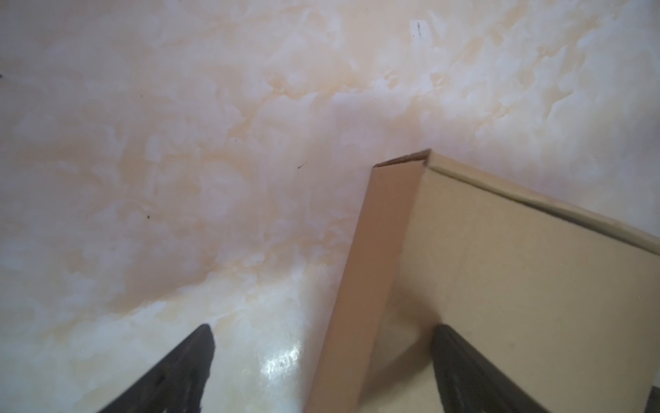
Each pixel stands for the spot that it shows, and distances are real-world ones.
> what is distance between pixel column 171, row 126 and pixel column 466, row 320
16 centimetres
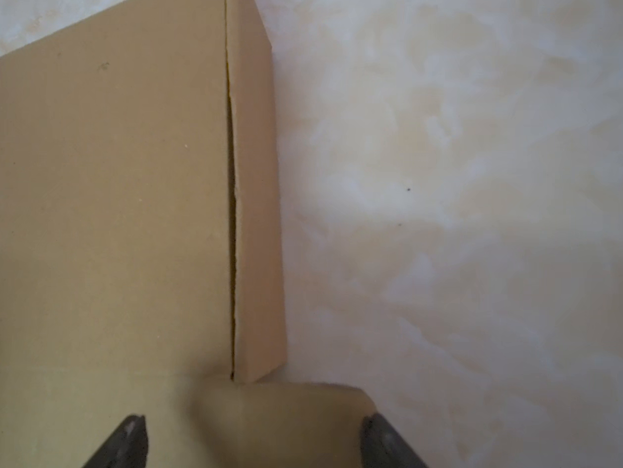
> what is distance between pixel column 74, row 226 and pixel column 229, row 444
10 centimetres
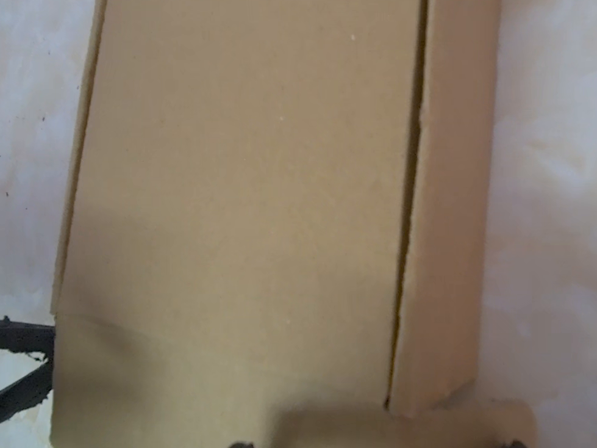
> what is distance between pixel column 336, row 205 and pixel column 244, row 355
4 centimetres
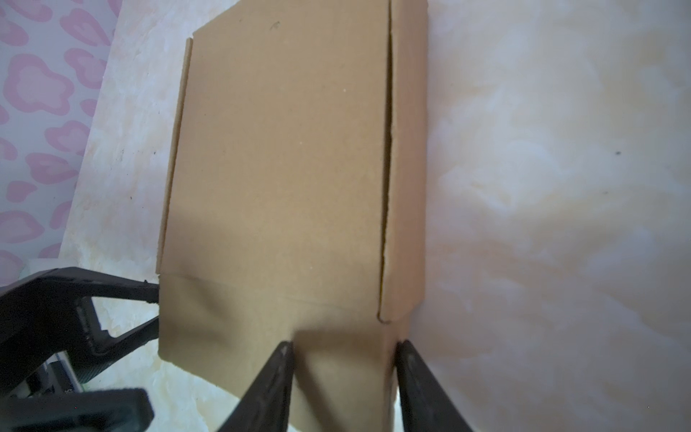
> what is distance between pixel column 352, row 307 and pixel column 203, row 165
11 centimetres
